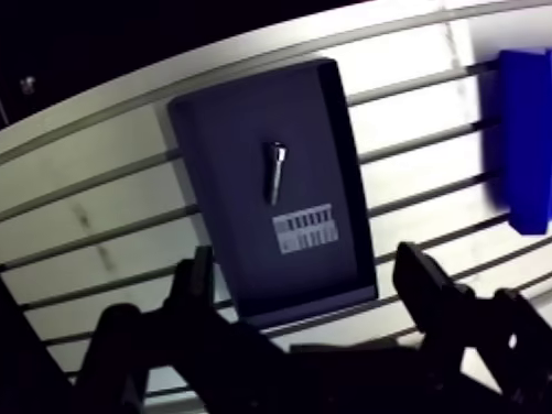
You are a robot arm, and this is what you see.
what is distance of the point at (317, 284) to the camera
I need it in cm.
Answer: 38.0
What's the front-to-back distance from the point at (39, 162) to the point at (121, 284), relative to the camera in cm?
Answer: 5.8
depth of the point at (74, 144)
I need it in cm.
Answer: 31.8
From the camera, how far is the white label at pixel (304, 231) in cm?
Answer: 35.9
